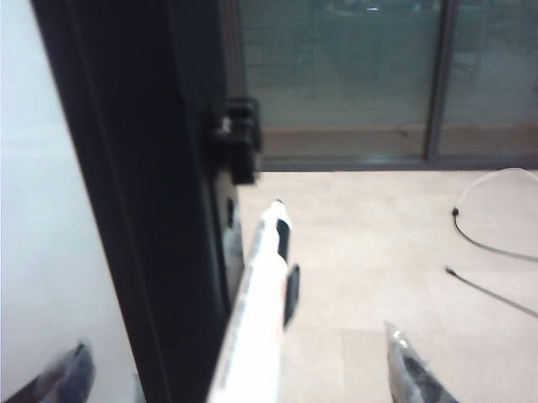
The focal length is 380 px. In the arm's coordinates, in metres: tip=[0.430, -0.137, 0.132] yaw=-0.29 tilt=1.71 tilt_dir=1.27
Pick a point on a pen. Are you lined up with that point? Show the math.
Pen: at (256, 311)
Where the gripper would land if it went straight down: (238, 348)
Gap right in the picture: about 0.004 m
Gap up in the picture: about 0.012 m
Picture right, in the arm's axes = (cos(yaw), sin(yaw)) = (cos(-0.29), sin(-0.29)) = (0.958, -0.286)
Picture up, in the arm's axes = (-sin(yaw), cos(yaw)) = (0.286, 0.958)
Move = gap right * picture right + gap up * picture up = 0.004 * (0.958, -0.286) + 0.012 * (0.286, 0.958) = (0.007, 0.010) m
Target = tip + move = (0.430, -0.137) + (0.007, 0.010) = (0.437, -0.127) m
Distance to move = sqrt(0.007^2 + 0.010^2) = 0.012 m
Lined up (within 0.02 m)? 0.012 < 0.02, so yes
